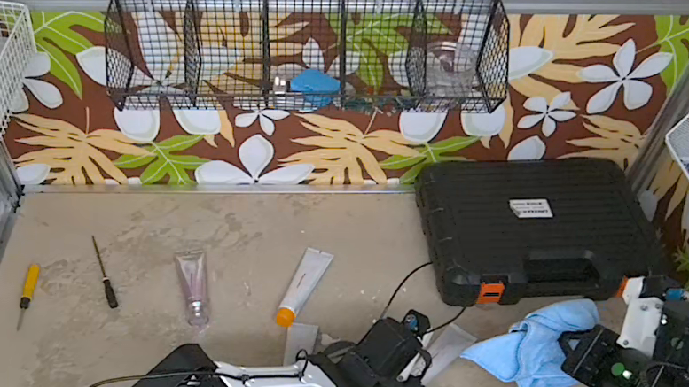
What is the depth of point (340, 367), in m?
0.778
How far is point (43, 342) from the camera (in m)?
1.029
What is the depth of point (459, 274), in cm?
101.4
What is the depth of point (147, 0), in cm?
93.5
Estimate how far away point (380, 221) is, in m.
1.198
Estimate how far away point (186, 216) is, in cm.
120.2
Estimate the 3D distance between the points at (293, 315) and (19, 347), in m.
0.437
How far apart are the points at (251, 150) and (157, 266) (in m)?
0.280
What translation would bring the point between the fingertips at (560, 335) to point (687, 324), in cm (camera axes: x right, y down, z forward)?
2.9, -3.6, -21.2
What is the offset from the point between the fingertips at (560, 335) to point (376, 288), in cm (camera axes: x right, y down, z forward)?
-19.5, -4.5, 27.3
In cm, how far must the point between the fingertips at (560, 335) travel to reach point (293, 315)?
39.8
